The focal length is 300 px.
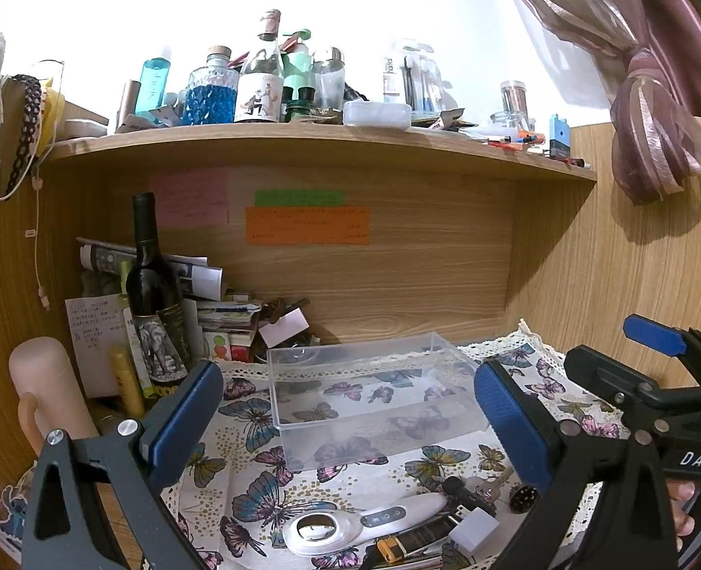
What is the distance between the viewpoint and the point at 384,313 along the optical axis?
1.807 ft

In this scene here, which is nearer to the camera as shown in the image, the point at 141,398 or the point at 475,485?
the point at 475,485

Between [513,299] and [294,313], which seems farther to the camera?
[513,299]

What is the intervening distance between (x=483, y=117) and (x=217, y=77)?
1.654 ft

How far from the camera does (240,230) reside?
18.13 inches

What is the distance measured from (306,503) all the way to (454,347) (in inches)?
11.00

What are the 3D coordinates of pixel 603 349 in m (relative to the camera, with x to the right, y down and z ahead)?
(0.394, 0.103, 0.342)

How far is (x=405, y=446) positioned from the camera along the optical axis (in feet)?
0.99

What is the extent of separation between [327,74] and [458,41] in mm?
370

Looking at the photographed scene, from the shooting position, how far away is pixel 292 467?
0.27 meters

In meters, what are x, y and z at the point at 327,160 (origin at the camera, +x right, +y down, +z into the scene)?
(-0.033, -0.174, 0.402)

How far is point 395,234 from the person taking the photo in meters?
0.52

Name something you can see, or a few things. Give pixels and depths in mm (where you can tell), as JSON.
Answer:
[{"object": "white plug adapter", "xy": [473, 530]}, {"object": "wooden shelf", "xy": [299, 140], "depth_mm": 257}, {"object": "clear plastic box", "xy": [374, 392]}, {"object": "butterfly cloth", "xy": [250, 451], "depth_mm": 292}, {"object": "curtain", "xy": [660, 121]}, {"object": "pink bottle", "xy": [48, 392]}]

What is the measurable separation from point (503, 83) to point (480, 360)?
526 mm

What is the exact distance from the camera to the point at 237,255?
0.47 metres

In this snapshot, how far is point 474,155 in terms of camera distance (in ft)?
0.95

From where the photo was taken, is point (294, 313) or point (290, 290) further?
point (290, 290)

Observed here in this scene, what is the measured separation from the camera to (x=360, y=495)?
9.68 inches
